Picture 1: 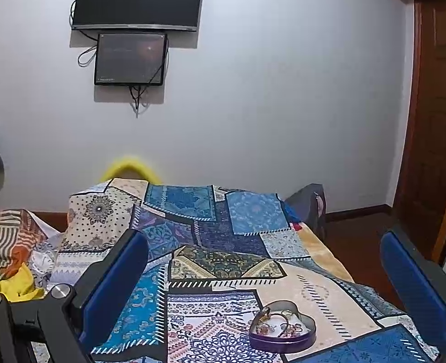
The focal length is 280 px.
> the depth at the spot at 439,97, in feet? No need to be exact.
5 feet.
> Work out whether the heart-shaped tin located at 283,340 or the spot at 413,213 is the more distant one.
The spot at 413,213.
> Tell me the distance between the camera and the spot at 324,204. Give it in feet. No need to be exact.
6 feet.
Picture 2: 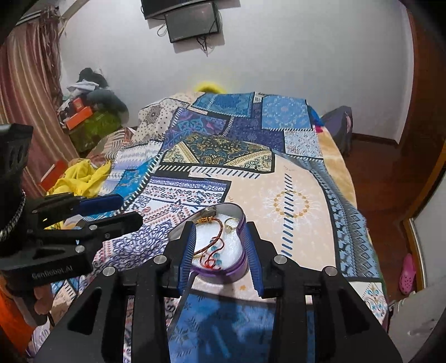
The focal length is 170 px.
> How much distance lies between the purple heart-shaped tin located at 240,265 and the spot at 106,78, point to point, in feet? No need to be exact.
7 feet.
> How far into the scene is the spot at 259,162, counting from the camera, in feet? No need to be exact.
1 foot.
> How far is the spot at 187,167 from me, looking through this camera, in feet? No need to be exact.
1 foot.
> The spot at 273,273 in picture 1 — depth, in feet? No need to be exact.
2 feet.
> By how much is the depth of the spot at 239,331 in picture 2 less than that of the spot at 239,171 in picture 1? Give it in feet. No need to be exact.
5 feet.
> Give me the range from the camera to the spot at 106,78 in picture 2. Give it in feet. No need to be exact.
4 feet.
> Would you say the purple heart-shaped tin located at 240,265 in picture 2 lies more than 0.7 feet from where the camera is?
No.
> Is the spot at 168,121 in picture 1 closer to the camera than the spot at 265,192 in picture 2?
No.
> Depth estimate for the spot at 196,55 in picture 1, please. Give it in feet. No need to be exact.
5 feet.
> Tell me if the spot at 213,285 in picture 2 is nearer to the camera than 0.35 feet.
No.
